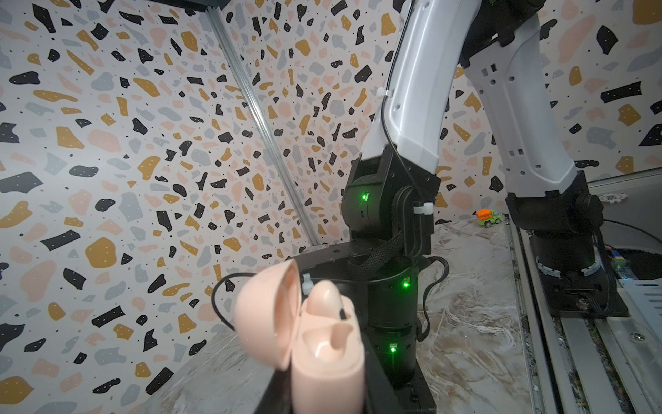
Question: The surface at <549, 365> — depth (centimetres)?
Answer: ~27.3 cm.

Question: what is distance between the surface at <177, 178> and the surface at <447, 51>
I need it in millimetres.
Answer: ~736 mm.

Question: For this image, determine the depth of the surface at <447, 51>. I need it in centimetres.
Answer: ~21.2 cm.

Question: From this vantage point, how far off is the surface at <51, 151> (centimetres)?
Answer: ~50.7 cm.

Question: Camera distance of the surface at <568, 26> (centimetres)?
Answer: ~48.0 cm.

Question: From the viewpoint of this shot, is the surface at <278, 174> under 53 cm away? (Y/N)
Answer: N.

